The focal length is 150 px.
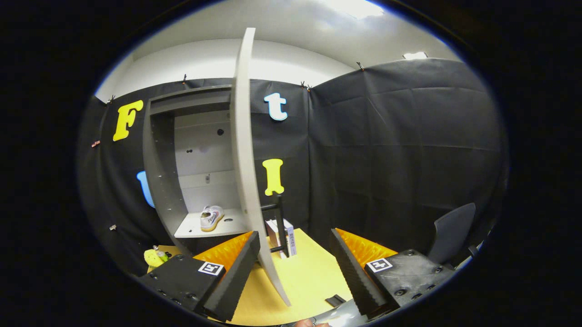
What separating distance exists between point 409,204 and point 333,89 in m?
1.07

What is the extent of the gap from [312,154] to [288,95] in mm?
618

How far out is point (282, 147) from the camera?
1.12 meters

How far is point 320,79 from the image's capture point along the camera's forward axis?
1219 millimetres

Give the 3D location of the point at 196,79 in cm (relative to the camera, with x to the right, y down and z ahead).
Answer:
(-71.2, -74.6, 69.2)

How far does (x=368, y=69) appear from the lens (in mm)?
687

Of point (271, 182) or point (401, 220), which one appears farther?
point (271, 182)

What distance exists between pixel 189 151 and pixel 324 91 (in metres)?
1.11

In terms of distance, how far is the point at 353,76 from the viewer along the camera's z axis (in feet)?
2.67

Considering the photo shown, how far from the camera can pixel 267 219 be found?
3.666 ft

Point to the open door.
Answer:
(245, 158)

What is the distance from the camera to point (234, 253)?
0.10 meters

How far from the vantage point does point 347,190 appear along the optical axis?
3.376ft

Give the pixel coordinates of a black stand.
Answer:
(279,221)

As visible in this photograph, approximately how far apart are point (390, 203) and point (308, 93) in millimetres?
1222

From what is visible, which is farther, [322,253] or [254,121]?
[254,121]

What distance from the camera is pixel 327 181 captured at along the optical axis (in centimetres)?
118.7

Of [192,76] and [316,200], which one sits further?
[316,200]

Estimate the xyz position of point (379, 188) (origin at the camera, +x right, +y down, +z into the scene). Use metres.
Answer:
(0.519, 0.136, 0.807)
